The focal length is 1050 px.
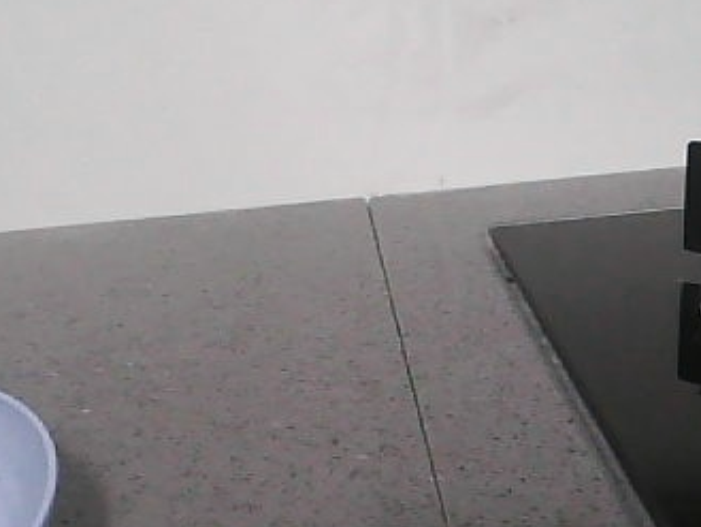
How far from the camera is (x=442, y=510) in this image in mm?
329

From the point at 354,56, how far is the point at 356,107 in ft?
0.101

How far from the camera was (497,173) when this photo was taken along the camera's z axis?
0.677m

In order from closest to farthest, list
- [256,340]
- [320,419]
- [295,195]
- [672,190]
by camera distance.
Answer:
[320,419] < [256,340] < [672,190] < [295,195]

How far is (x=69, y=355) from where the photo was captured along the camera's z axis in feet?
1.554

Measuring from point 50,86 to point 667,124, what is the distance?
1.248ft

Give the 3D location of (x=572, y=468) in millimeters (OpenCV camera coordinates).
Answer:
(73, 68, 346)

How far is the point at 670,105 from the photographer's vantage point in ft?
2.191

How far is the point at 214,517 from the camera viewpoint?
0.334m

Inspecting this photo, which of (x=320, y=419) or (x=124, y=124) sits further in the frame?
(x=124, y=124)

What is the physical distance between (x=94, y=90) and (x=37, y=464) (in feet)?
1.196

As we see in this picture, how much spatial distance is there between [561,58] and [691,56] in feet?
0.257

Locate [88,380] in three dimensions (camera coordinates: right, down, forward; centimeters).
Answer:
(-11.2, 5.0, 44.6)

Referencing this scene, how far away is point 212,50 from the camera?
2.104ft

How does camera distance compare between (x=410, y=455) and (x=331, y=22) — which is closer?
(x=410, y=455)

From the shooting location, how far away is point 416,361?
435mm

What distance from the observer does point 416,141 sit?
66.6cm

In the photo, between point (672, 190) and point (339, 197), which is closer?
point (672, 190)

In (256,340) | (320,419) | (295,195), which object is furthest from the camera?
(295,195)

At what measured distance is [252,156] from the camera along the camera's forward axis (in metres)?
0.664

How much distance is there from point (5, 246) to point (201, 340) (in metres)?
0.221

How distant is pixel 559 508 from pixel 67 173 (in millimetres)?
435

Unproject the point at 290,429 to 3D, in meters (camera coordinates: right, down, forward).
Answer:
(-0.022, 0.062, 0.387)
